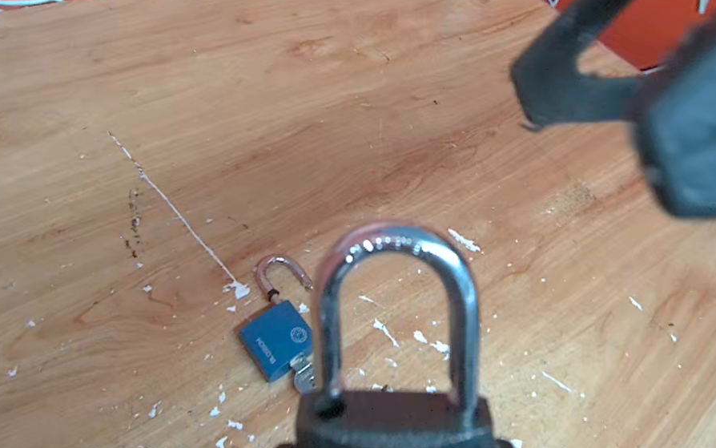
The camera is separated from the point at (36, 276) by 35.9 cm.
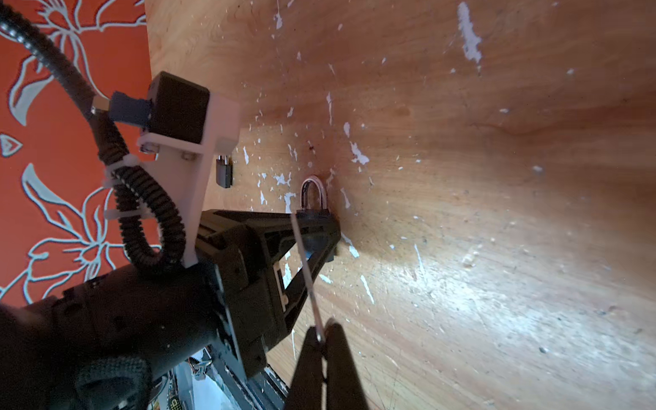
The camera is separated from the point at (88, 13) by 59.2 cm.
